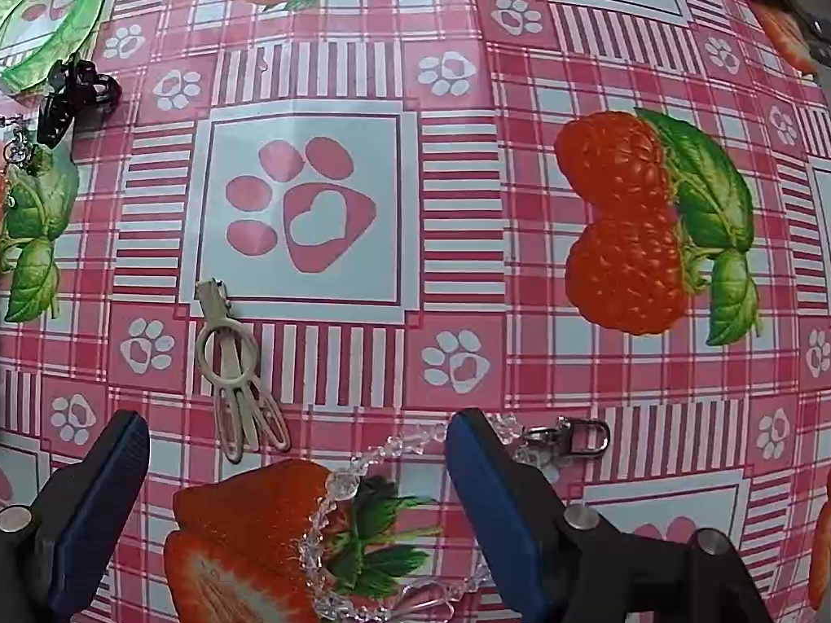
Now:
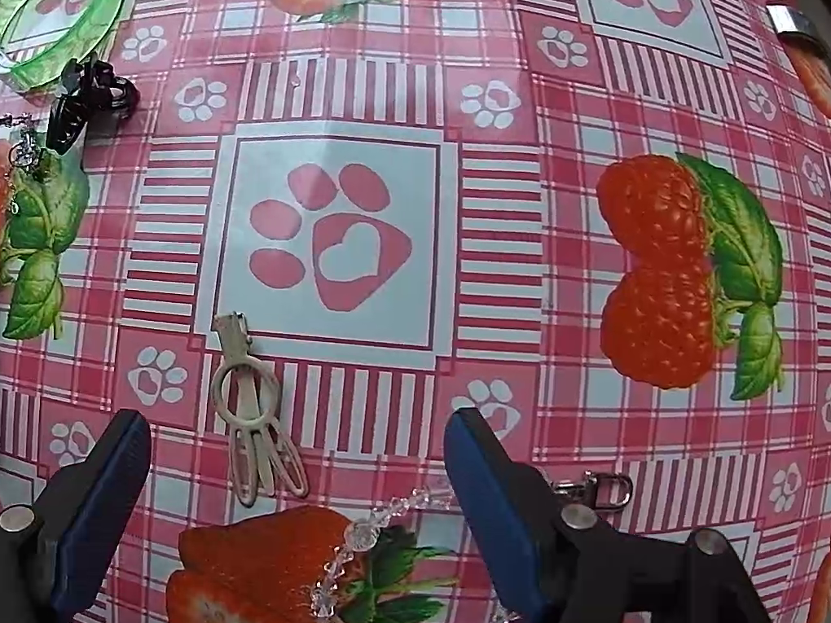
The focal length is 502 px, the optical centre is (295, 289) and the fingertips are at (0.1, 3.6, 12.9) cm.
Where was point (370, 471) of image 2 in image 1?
[348, 423]
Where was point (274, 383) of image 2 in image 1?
[254, 344]
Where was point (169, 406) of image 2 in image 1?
[159, 373]
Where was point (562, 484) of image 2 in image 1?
[535, 429]
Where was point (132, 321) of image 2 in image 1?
[122, 296]
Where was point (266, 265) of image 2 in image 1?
[242, 235]
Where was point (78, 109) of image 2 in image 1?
[65, 106]
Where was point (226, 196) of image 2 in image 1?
[203, 176]
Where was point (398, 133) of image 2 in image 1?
[360, 106]
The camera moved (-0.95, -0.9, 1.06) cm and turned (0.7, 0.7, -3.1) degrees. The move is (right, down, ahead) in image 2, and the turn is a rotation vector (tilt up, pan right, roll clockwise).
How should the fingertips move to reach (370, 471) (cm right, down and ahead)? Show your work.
Same point in image 1: (348, 423)
Lens distortion: too large to triangulate
Depth ≈ 13.5 cm
Right of the camera ≈ 2.1 cm
Down from the camera ≈ 5.2 cm
Offset = (right, down, depth) - fingertips = (2.1, 5.2, 13.5) - (0.1, 3.6, 12.9) = (2.0, 1.6, 0.6) cm
If I closed now, would that point be between the fingertips? maybe
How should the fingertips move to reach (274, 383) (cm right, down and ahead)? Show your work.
Same point in image 1: (254, 344)
Lens distortion: small
Corrected for the turn = (254, 344) rotated by (-0.7, -0.7, 3.1) degrees = (245, 348)
Disparity in y = 348 - 383 = -35 px
Pixels from centre = 348 - 289 = 59 px
Depth = (focal length × move down - pixels from centre × move ahead) / disparity = (502 × (-0.9) - 59 × 1.06) / (-35) = (-451.8 - 62.54) / (-35) = -514.34 / (-35) = 14.7 cm
Right of the camera = (x - centre x) × depth / focal length = (274 - 295) × 14.7 / 502 = -0.6 cm
Down from the camera = (y - centre y) × depth / focal length = (383 - 289) × 14.7 / 502 = 2.8 cm
Offset = (right, down, depth) - fingertips = (-0.6, 2.8, 14.7) - (0.1, 3.6, 12.9) = (-0.7, -0.8, 1.8) cm
If I closed now, would that point be between the fingertips? no
